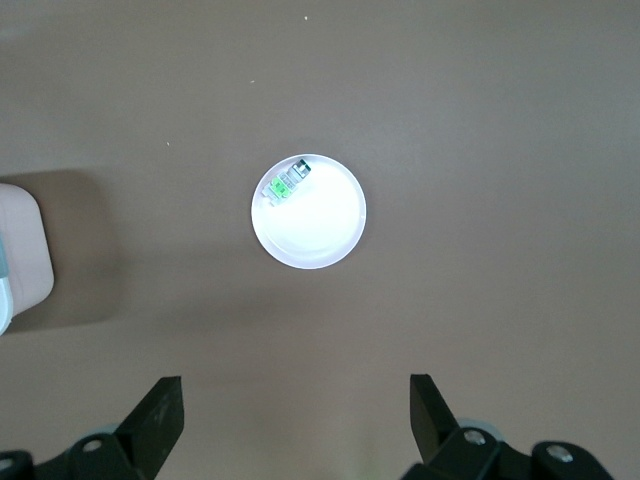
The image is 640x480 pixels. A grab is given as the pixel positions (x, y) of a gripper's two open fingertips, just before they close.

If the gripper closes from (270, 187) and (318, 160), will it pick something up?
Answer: No

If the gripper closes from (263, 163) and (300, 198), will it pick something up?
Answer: Yes

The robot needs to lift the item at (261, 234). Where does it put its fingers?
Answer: [[278, 153], [296, 202]]

